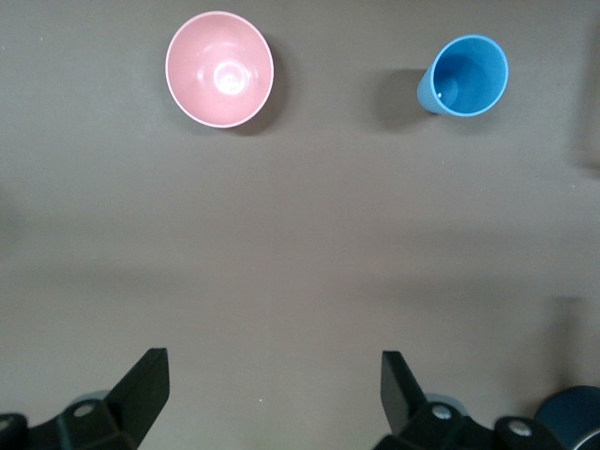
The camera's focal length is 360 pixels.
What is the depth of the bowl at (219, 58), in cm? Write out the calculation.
Real size ≈ 13.6 cm
Edge pixels: (165, 69), (273, 69)
Size in the image = 273 - 165 = 108 px
Depth = focal length × real size / size in the image = 360 × 13.6 / 108 = 45.3 cm
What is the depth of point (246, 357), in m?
0.587
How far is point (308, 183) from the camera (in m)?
0.524
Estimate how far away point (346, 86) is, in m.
0.495
